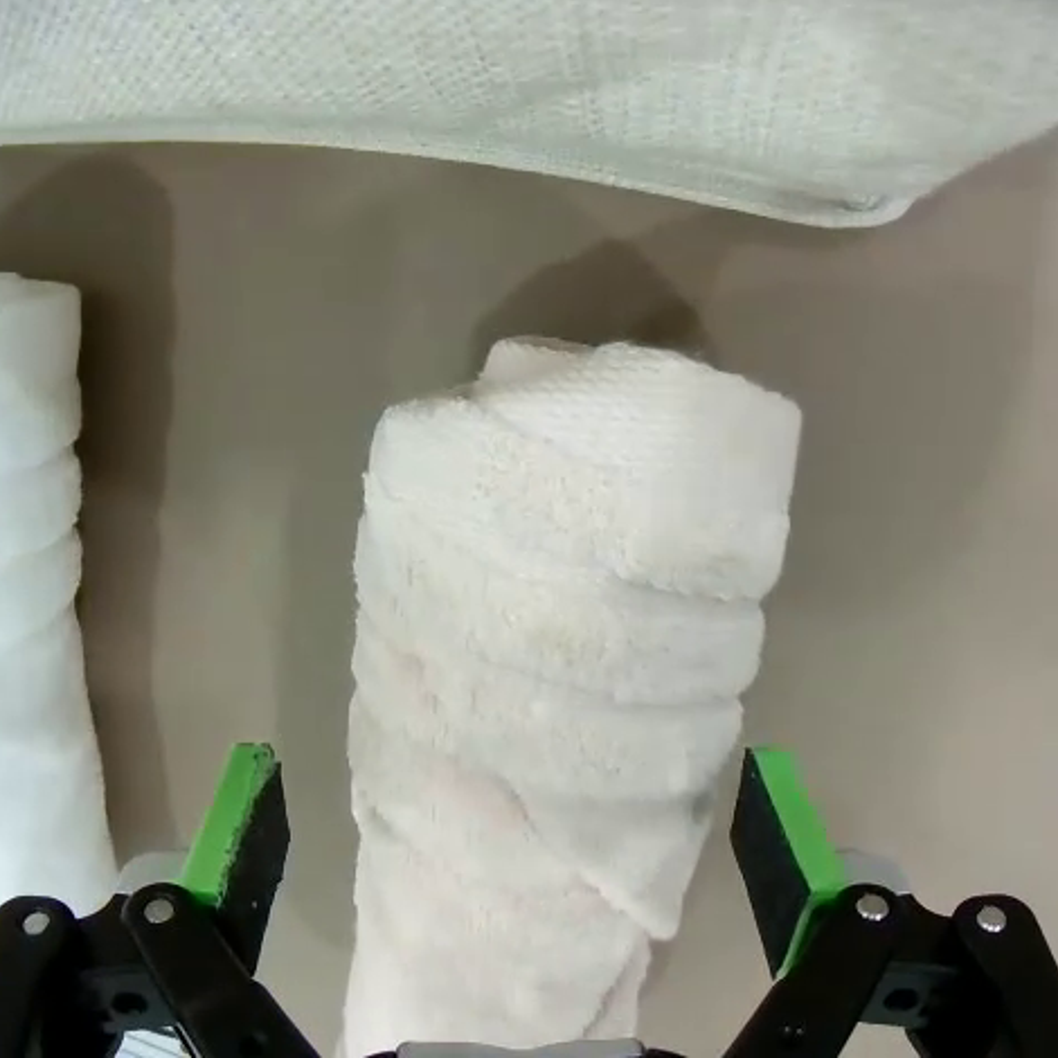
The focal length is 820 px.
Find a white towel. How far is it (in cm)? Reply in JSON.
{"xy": [575, 527], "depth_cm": 11.7}
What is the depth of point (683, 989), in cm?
23.1
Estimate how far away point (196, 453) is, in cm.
19.0
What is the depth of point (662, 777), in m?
0.13
